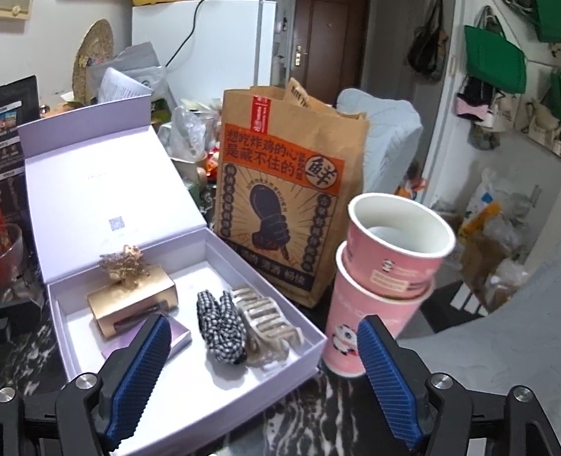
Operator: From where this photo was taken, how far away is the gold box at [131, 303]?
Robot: About 0.294 metres.
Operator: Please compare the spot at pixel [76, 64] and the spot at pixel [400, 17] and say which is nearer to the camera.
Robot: The spot at pixel [76, 64] is nearer the lens.
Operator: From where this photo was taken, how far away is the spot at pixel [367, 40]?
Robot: Maybe 3.155 metres.
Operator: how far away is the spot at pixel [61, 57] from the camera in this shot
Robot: The depth is 0.604 metres.
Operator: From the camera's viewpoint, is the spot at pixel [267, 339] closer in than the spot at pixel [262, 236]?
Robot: yes
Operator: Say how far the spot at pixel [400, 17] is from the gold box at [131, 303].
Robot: It's about 3.205 metres.
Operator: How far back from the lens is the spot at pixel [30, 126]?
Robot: Its depth is about 0.317 metres.
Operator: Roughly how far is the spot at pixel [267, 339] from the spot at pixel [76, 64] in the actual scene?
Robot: About 0.680 metres.
